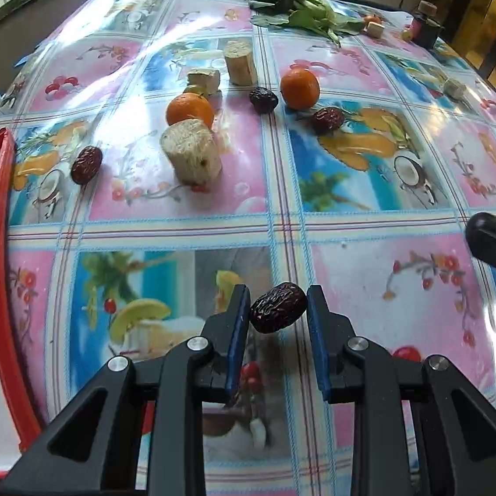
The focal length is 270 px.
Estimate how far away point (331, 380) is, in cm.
6.7
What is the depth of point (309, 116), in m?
0.218
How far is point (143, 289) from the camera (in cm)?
13.6
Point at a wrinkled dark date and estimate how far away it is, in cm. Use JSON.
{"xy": [277, 309], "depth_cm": 11.1}
